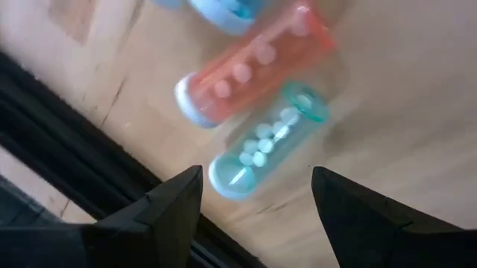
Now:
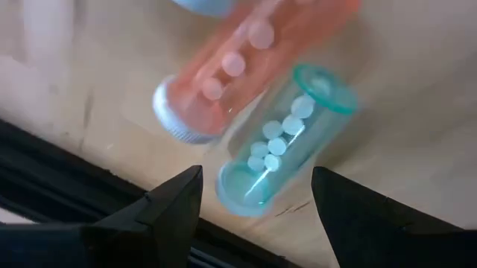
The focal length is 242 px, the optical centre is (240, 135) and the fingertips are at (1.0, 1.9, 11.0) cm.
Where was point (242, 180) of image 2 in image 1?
[233, 171]
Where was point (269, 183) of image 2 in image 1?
[254, 177]
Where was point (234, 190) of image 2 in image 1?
[224, 177]
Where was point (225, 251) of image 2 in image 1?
[206, 241]
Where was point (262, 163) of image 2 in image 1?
[251, 158]
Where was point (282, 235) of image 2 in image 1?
[260, 235]
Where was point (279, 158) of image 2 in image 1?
[265, 156]
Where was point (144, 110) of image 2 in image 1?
[164, 97]
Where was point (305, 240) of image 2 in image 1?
[280, 242]
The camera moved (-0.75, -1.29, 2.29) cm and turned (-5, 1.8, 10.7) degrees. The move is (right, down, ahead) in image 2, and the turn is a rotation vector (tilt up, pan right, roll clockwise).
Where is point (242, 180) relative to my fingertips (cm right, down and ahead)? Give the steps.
Match in image 1: (233, 171)
Lens distortion: small
Corrected for the turn = (233, 171) rotated by (5, -1.8, -10.7) degrees = (230, 151)
Disparity in y = 151 - 180 = -29 px
Pixels from centre = 151 - 135 = 16 px
Depth = (focal length * move down - pixels from centre * move ahead) / disparity = (242 * (-1.29) - 16 * 2.29) / (-29) = (-312.18 - 36.64) / (-29) = -348.82 / (-29) = 12.0 cm
Right of the camera = (x - centre x) * depth / focal length = (242 - 240) * 12.0 / 242 = 0.1 cm
Down from the camera = (y - centre y) * depth / focal length = (180 - 135) * 12.0 / 242 = 2.2 cm
Offset = (right, down, depth) - fingertips = (0.1, 2.2, 12.0) - (1.0, 1.9, 11.0) = (-0.9, 0.3, 1.0) cm
Would closing now pinch that exact spot? maybe
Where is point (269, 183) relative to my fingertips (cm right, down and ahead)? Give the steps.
Match in image 1: (254, 177)
Lens distortion: small
Corrected for the turn = (254, 177) rotated by (5, -1.8, -10.7) degrees = (252, 153)
Disparity in y = 153 - 183 = -30 px
Pixels from centre = 153 - 135 = 18 px
Depth = (focal length * move down - pixels from centre * move ahead) / disparity = (242 * (-1.29) - 18 * 2.29) / (-30) = (-312.18 - 41.22) / (-30) = -353.4 / (-30) = 11.8 cm
Right of the camera = (x - centre x) * depth / focal length = (269 - 240) * 11.8 / 242 = 1.4 cm
Down from the camera = (y - centre y) * depth / focal length = (183 - 135) * 11.8 / 242 = 2.3 cm
Offset = (right, down, depth) - fingertips = (1.4, 2.3, 11.8) - (1.0, 1.9, 11.0) = (0.4, 0.4, 0.8) cm
Would closing now pinch that exact spot? maybe
